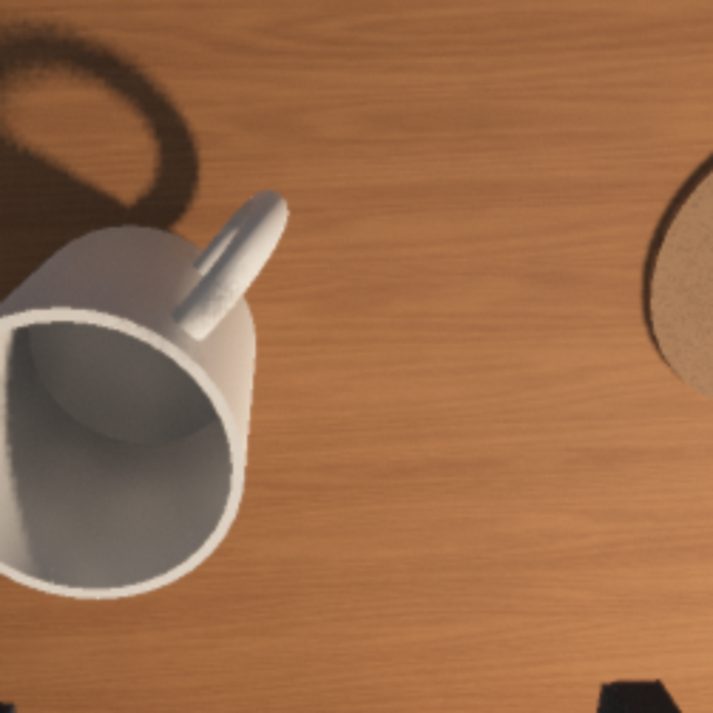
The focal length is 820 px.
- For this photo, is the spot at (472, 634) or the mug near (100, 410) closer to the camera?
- The mug near (100, 410).
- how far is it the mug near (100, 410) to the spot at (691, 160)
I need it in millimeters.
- Roughly 220 millimeters.
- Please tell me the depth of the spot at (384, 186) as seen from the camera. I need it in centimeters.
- Roughly 28.3 centimeters.
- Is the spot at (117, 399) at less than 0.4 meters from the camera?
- Yes.
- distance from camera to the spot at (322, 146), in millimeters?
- Roughly 277 millimeters.
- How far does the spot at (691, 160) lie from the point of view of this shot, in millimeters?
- Roughly 289 millimeters.
